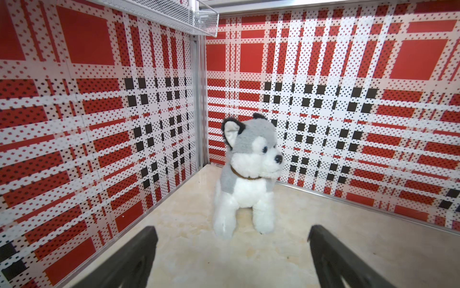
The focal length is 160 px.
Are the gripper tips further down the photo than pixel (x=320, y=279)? No.
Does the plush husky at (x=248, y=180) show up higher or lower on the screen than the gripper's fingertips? Higher.
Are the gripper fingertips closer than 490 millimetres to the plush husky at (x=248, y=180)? Yes.
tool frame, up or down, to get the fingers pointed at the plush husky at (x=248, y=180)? Down.
